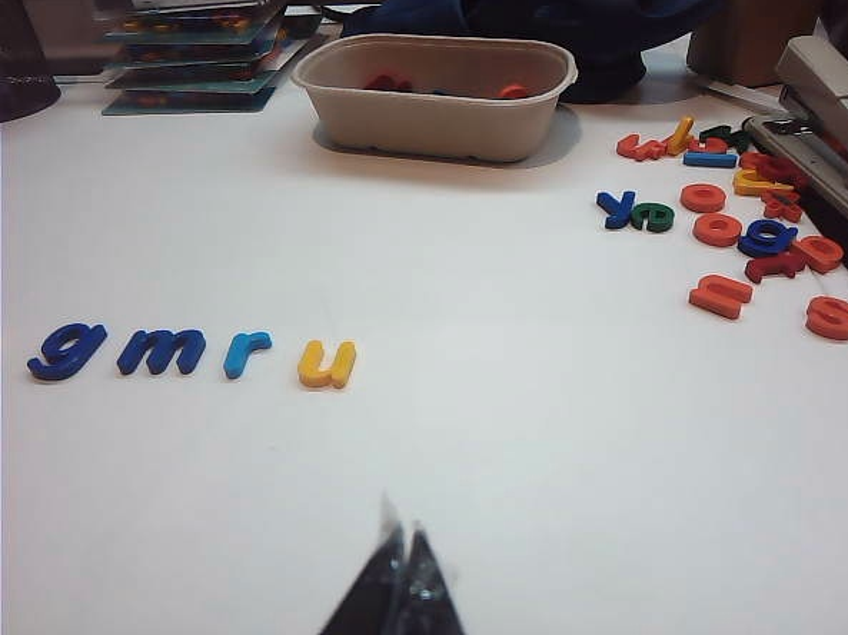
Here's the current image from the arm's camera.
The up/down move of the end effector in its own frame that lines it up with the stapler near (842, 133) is 35 mm down.
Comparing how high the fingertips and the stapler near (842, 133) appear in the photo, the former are lower.
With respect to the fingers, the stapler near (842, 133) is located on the right.
